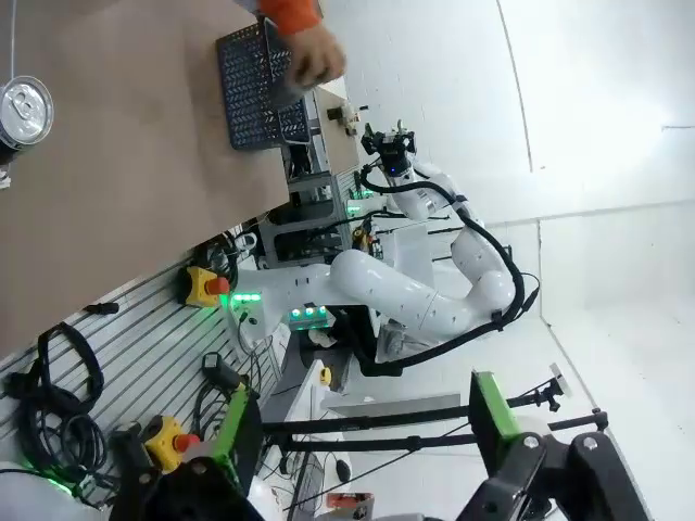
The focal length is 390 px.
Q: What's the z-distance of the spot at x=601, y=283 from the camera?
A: 15.2 ft
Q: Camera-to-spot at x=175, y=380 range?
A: 2.4 ft
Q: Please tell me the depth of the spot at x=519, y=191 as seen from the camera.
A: 15.1 ft
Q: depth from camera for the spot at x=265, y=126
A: 2.7 ft
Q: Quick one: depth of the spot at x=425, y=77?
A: 14.3 ft
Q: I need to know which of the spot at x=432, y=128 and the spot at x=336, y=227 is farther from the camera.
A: the spot at x=432, y=128
